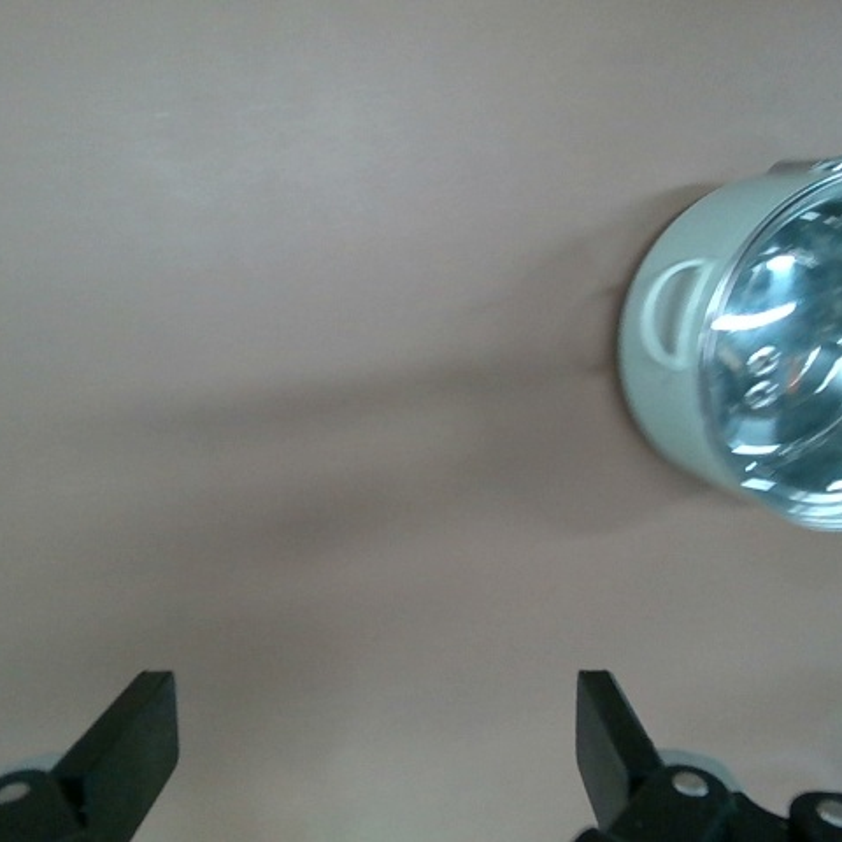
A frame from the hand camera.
Q1. Should the jaws be shifted right to match up with the lid?
[A] Yes [B] No
A1. A

Q2. In the camera on the hand, the lid is how much up or down from the gripper center line?
[A] up: 78mm [B] down: 78mm
A2. A

